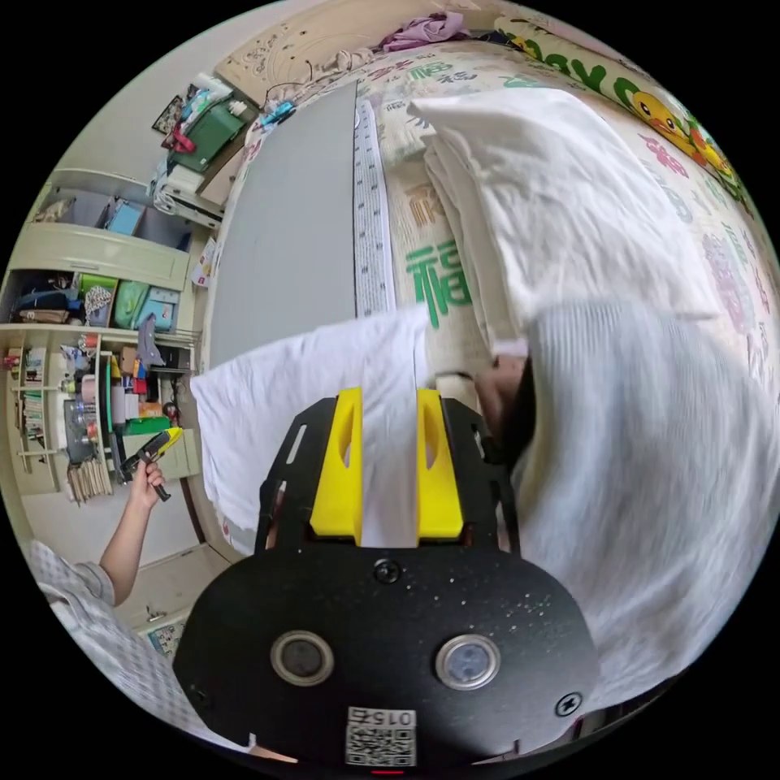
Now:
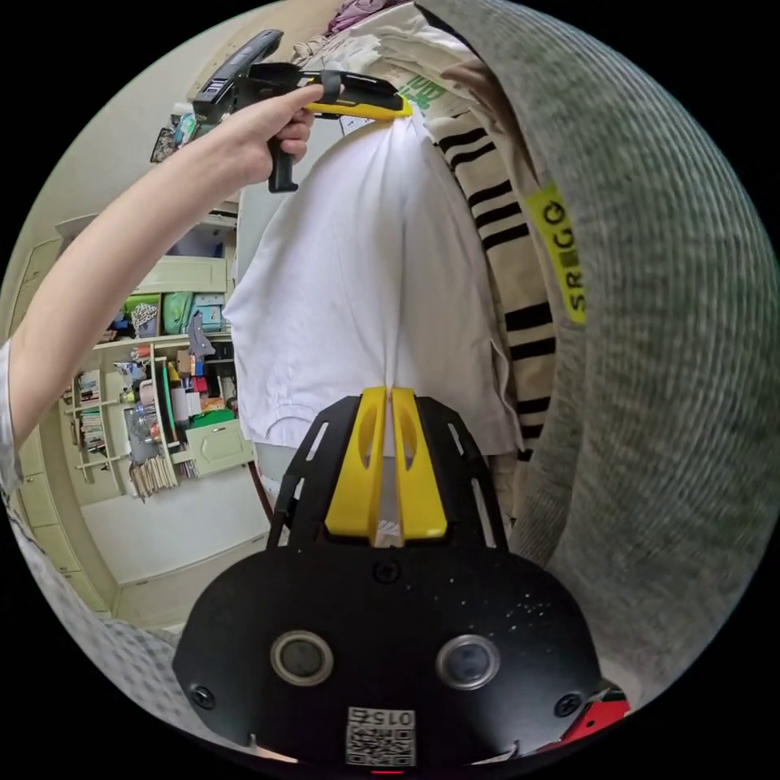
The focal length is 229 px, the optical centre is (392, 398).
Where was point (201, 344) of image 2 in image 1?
[150, 352]
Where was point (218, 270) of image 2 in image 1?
[180, 265]
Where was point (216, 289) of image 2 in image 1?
[173, 286]
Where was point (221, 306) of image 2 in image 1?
[174, 305]
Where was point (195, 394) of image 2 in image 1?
[134, 396]
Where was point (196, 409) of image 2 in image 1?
[133, 413]
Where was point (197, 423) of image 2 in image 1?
[134, 429]
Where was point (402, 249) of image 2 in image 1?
[385, 473]
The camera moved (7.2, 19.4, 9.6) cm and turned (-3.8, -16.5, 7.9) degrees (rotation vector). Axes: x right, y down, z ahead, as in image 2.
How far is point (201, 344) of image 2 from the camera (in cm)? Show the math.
Match in image 1: (150, 352)
Lens distortion: too large to triangulate
Depth by eye ≈ 119.7 cm
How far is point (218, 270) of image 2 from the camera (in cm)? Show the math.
Match in image 1: (180, 265)
Lens distortion: too large to triangulate
Depth by eye ≈ 159.0 cm
